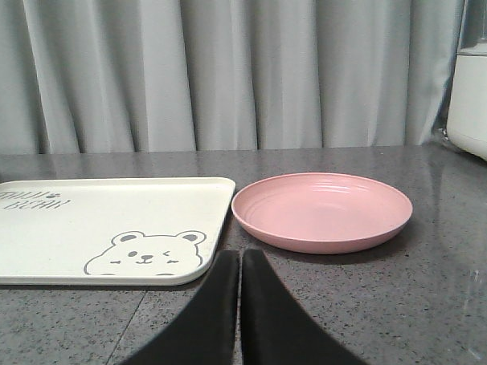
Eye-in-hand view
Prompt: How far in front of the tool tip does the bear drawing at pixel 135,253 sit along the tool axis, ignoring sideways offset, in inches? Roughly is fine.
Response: 10

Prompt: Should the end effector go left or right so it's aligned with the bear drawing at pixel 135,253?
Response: left

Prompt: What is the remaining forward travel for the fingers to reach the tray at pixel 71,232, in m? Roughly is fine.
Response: 0.32

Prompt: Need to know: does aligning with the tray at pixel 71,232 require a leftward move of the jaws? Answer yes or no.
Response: yes

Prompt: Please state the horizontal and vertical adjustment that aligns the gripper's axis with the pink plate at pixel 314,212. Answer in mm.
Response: right 91; down 139

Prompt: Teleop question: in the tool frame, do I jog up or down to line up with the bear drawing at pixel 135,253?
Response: down

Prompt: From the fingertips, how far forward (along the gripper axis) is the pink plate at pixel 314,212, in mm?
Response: 330

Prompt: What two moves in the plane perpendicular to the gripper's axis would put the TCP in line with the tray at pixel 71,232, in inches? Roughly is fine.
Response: left 8; down 6

